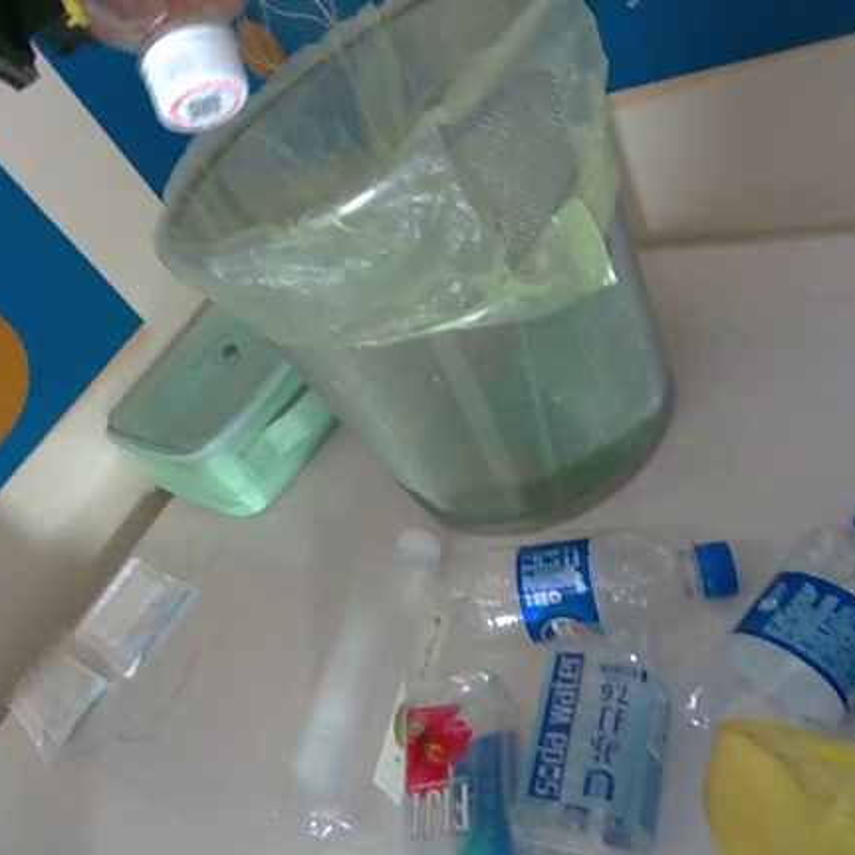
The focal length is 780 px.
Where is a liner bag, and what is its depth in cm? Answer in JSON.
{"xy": [488, 248], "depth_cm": 36.3}
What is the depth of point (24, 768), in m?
0.682
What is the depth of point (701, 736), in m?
0.384
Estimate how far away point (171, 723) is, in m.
0.614
